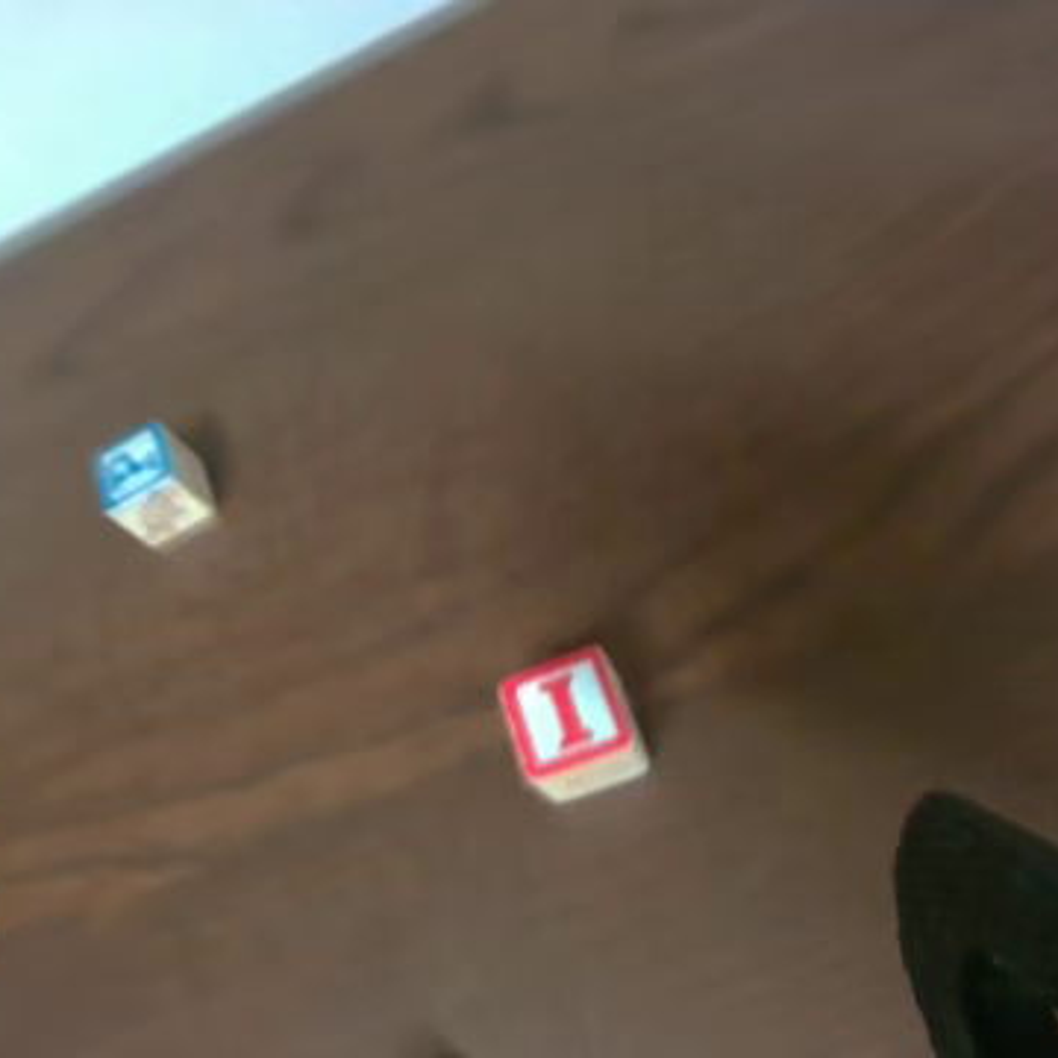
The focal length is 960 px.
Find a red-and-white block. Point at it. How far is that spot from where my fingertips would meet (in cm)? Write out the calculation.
Where the fingertips would meet: at (418, 875), depth ~ 9.5 cm
Red-and-white block: at (562, 700), depth ~ 25.4 cm
Forward = object depth - fingertip depth = 25.4 - 9.5 = 15.9 cm
Right of the fingertips ~ 3.8 cm
Down from the fingertips ~ 1.2 cm
Straight-line distance = sqrt(forward**2 + right**2 + down**2) = sqrt(15.9**2 + 3.8**2 + 1.2**2) = 16.4 cm
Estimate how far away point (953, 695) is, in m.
0.248
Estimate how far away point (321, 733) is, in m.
0.308
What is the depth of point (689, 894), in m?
0.250
